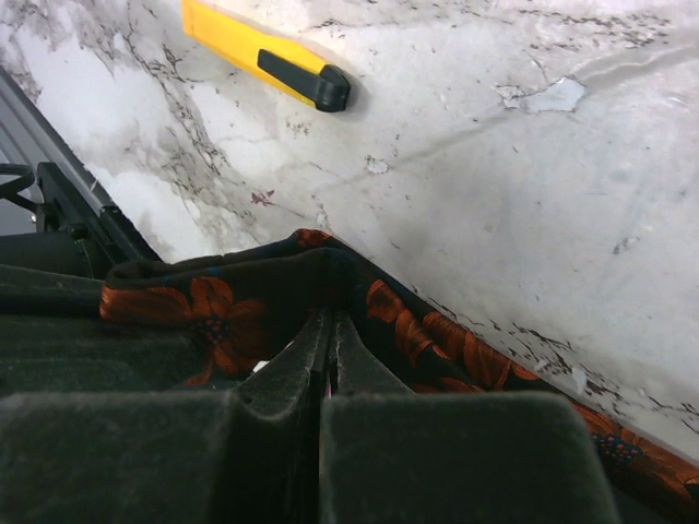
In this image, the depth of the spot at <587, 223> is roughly 0.100 metres.
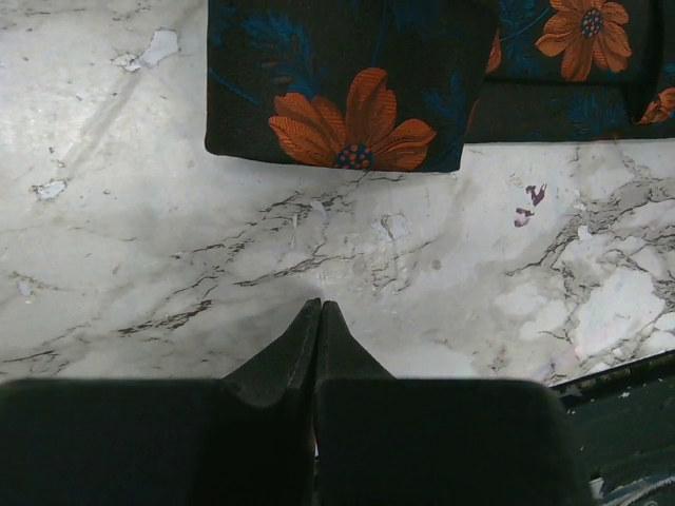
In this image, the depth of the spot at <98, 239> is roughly 0.128 metres.
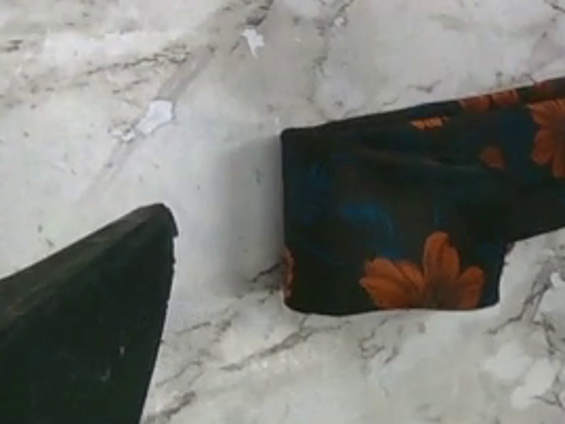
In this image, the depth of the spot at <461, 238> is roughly 0.246 metres.
